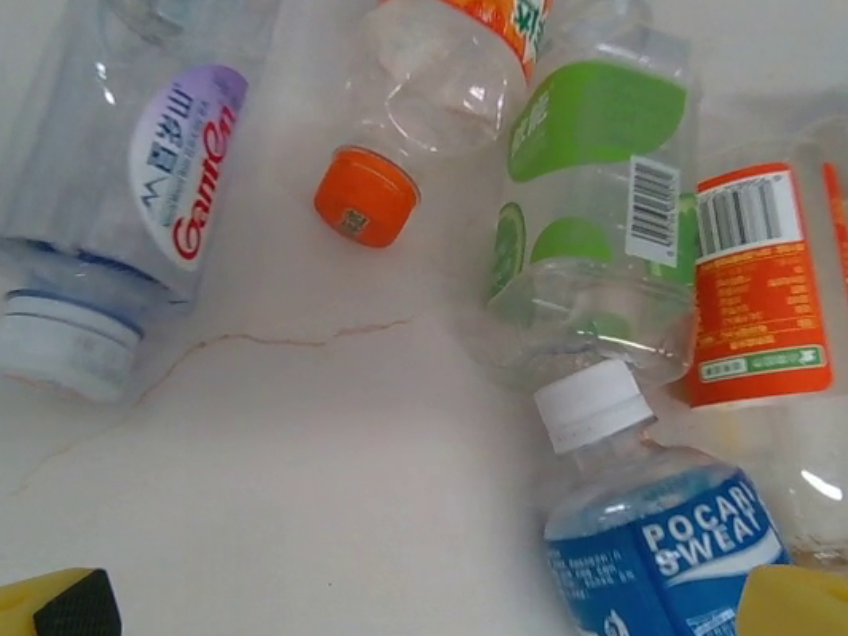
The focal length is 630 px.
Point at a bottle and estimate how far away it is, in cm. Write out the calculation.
Position in the image: (660, 530)
Opposite edges: (567, 607), (769, 518)
Span in pixels = sqrt((769 - 567)**2 + (607 - 518)**2) = 221 px
True span ~ 5.9 cm
Depth = focal length * true span / span in pixels = 630 * 5.9 / 221 = 16.8 cm
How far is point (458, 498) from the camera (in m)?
0.208
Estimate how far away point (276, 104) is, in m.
0.226
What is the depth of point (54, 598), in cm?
8.0
